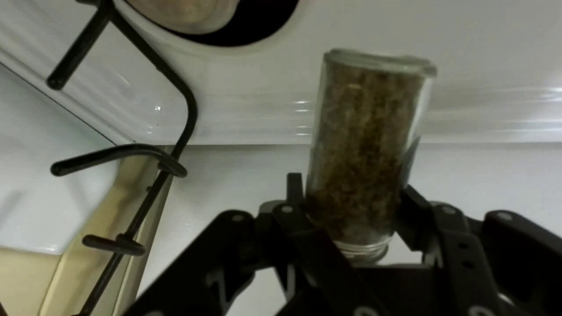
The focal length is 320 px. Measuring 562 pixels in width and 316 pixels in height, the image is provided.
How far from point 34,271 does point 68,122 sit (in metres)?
0.14

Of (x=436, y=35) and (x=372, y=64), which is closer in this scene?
(x=372, y=64)

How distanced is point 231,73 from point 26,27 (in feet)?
0.40

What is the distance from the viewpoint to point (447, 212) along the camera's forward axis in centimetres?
12.3

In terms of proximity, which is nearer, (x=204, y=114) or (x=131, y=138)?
(x=204, y=114)

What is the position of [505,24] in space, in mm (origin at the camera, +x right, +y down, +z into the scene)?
(105, -63, 152)

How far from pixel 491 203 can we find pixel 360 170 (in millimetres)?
174

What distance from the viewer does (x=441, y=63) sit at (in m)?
0.18

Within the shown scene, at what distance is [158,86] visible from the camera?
240mm

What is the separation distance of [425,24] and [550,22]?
5.4 cm

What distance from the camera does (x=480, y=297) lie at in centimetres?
7.3

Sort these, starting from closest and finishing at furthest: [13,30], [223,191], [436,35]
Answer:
1. [436,35]
2. [13,30]
3. [223,191]

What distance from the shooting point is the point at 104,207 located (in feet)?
1.11

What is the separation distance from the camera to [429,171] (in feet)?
0.88

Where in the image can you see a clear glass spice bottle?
(366, 145)

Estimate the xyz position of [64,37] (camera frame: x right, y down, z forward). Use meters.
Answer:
(-0.136, -0.076, 0.201)

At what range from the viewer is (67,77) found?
13.7 centimetres

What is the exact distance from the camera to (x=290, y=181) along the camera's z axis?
0.15m
